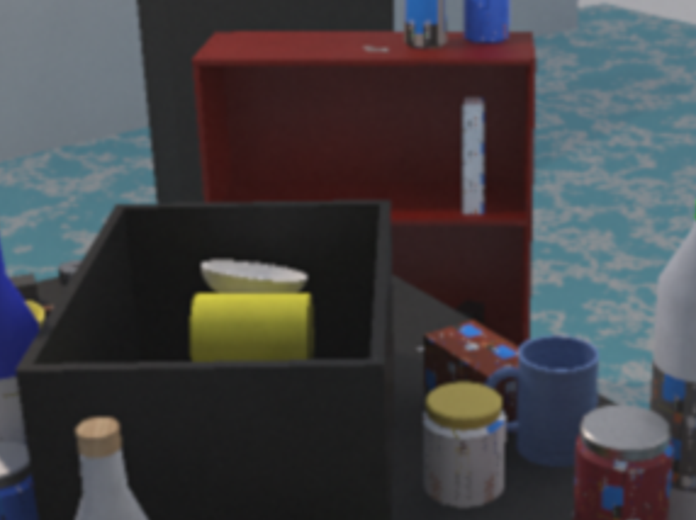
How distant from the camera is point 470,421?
48.29 inches

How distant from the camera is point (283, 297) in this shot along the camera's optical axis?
4.230 feet

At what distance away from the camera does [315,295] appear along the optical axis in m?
1.476

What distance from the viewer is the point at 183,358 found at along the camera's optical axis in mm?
1513

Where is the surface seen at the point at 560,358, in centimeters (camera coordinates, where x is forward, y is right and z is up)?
(136.9, 22.4, -10.4)

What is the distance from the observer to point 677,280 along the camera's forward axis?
3.759 feet

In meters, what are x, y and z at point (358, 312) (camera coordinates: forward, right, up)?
(1.482, 0.013, -0.059)

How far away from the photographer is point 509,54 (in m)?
2.406

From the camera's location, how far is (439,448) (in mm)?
1245

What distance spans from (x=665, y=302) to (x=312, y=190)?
1.580 meters

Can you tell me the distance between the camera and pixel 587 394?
1.308 m

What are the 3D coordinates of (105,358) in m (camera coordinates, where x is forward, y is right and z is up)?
(1.350, -0.245, -0.100)

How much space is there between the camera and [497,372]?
132.9 cm
